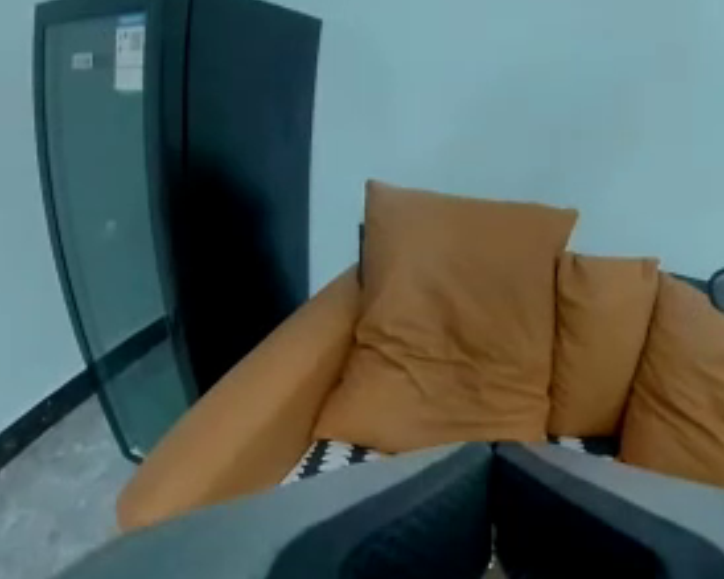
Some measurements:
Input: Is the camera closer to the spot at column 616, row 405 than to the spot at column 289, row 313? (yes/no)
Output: yes
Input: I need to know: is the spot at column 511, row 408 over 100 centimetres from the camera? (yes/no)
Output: no
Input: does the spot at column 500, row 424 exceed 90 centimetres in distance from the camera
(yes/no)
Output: no
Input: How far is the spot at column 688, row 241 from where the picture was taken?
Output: Roughly 60.0 centimetres from the viewpoint.
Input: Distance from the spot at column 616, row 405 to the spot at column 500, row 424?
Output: I'd say 22.0 centimetres.
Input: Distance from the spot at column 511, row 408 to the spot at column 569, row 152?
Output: Close to 48.0 centimetres.
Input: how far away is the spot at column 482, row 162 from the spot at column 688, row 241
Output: Roughly 45.1 centimetres in a straight line.
